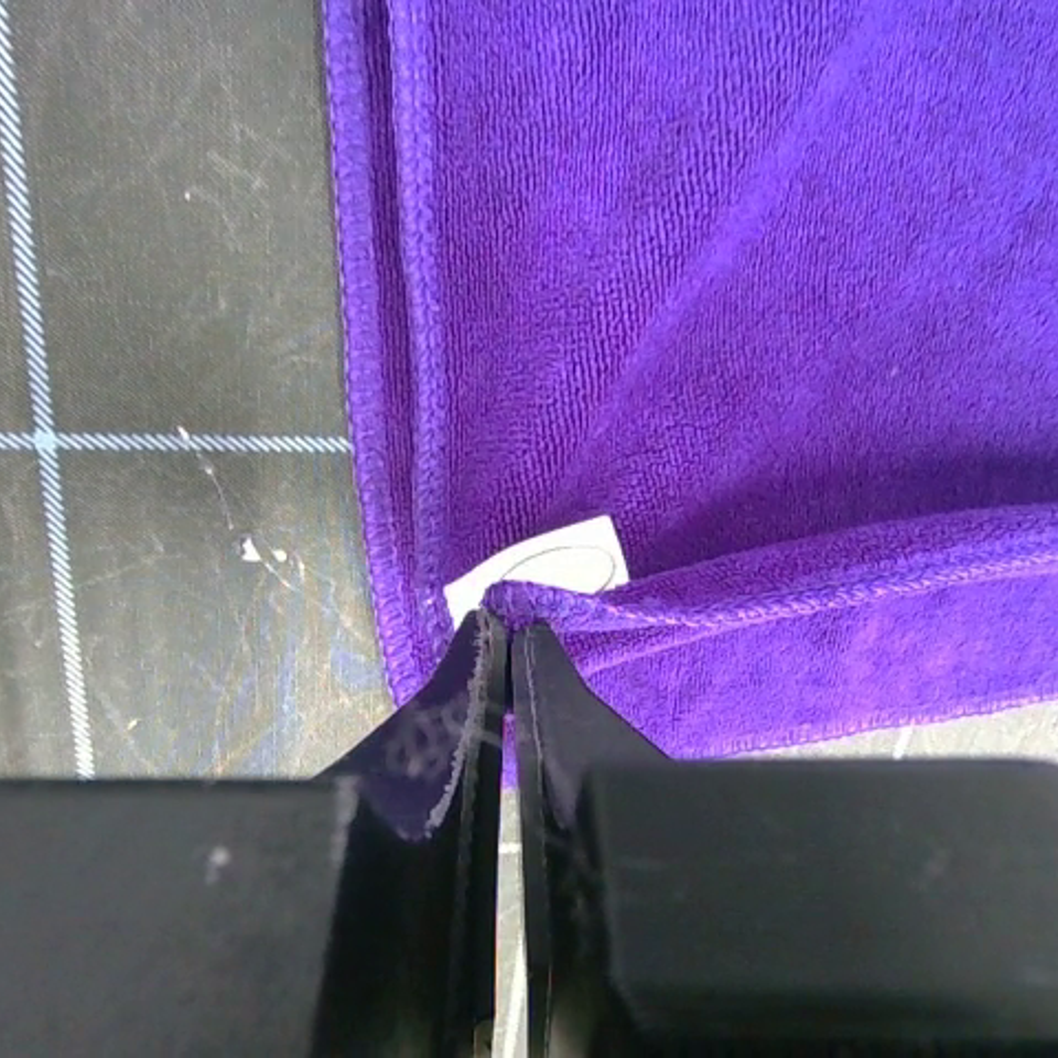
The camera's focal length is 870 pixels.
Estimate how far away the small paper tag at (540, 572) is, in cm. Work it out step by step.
Real span ≈ 3.8 cm
Opposite edges: (449, 601), (621, 547)
Span in the image = sqrt((621 - 449)^2 + (601 - 547)^2) = 180 px
Distance from the camera = focal length * real span / span in the image = 870 * 3.8 / 180 = 18.4 cm
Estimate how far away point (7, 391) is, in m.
0.148
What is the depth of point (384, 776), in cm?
8.1
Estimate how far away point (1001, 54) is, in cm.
16.3
